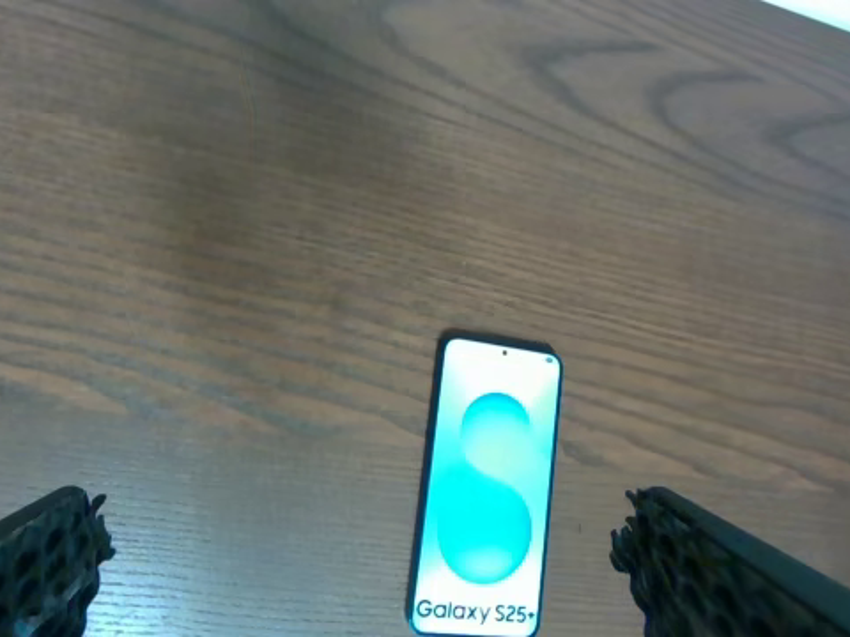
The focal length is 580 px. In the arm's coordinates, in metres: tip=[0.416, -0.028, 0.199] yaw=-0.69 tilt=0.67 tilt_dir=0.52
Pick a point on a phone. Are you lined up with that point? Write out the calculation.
Phone: pixel (496, 390)
Going straight down, the gripper lands at: (244, 447)
Error right in the image ~ 0.134 m
Error up in the image ~ 0.030 m
Image right, in the arm's axes = (cos(yaw), sin(yaw)) = (cos(-0.69), sin(-0.69)) = (0.771, -0.637)
Image up, in the arm's axes = (-sin(yaw), cos(yaw)) = (0.637, 0.771)
Move = error right * image right + error up * image up = 0.134 * (0.771, -0.637) + 0.030 * (0.637, 0.771) = (0.122, -0.062) m
Goal = tip + move = (0.416, -0.028) + (0.122, -0.062) = (0.538, -0.090) m
Length of the move = sqrt(0.122**2 + (-0.062)**2) = 0.137 m
Lined up (within 0.02 m)? 0.137 >= 0.02, so no
